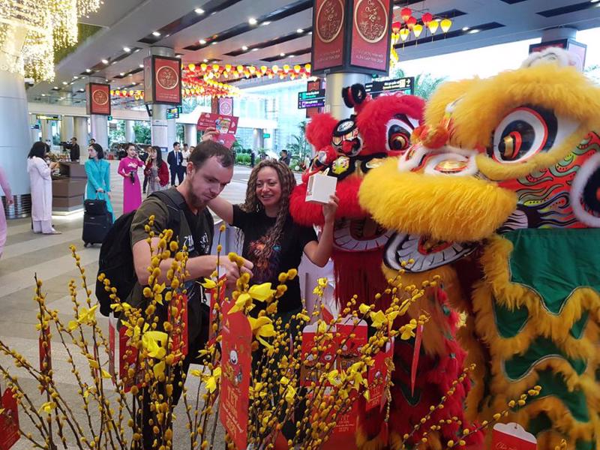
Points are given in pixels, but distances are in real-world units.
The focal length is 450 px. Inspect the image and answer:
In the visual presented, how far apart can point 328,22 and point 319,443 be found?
22.6ft

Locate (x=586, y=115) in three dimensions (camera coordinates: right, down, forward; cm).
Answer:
(74, -28, 117)

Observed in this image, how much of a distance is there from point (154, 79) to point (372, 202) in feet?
40.3

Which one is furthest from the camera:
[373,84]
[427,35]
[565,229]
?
[427,35]

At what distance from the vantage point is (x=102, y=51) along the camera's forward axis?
549 inches

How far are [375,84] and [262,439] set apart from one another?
869 centimetres

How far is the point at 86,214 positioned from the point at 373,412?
506cm

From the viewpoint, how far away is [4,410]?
0.80m

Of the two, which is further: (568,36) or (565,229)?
(568,36)

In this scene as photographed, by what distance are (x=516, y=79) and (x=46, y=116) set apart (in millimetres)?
35850

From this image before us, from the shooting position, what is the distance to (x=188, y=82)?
744 inches

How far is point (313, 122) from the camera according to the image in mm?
2115

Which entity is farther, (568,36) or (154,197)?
(568,36)

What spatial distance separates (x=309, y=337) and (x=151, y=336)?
0.44 meters

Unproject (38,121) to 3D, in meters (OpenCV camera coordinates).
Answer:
(-21.34, -8.42, 36.84)

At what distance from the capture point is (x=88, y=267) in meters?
5.18

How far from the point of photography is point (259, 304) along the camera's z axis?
1.82m

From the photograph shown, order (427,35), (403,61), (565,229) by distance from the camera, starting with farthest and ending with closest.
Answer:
(403,61), (427,35), (565,229)

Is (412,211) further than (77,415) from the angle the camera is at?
No

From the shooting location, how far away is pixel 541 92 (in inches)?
47.0

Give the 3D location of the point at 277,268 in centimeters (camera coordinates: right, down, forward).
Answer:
(-10, 19, 191)

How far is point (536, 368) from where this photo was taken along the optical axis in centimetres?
125

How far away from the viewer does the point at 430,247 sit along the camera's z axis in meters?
1.42
